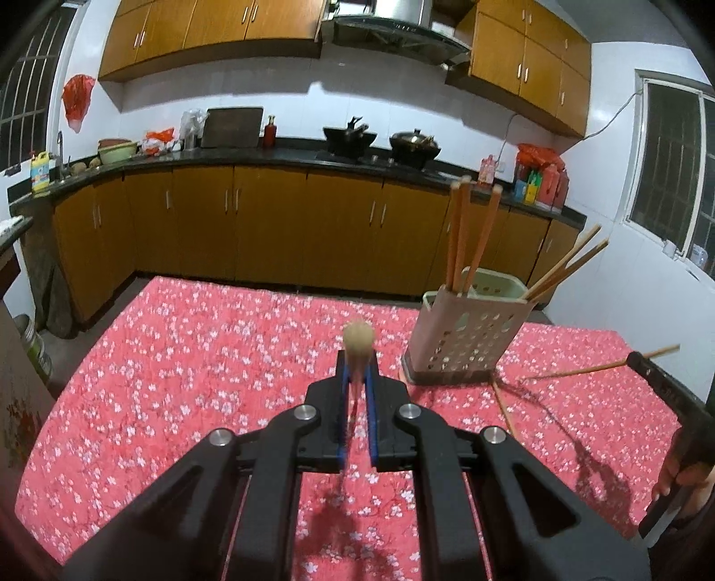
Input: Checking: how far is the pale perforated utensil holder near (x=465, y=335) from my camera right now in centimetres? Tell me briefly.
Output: About 30 centimeters.
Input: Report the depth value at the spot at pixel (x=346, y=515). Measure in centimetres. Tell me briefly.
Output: 18 centimeters or so.
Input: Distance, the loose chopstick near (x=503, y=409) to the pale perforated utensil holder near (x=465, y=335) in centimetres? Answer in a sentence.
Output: I'd say 13 centimeters.
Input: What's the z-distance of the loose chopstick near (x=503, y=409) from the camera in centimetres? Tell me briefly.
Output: Estimated at 31 centimeters.
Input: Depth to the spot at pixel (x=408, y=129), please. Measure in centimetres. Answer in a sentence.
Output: It's roughly 164 centimeters from the lens.
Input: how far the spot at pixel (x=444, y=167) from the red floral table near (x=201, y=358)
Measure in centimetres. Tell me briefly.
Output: Close to 198 centimeters.
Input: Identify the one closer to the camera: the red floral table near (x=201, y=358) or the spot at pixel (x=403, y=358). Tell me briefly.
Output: The red floral table near (x=201, y=358).
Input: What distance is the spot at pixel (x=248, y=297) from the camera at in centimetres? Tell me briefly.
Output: About 43 centimeters.
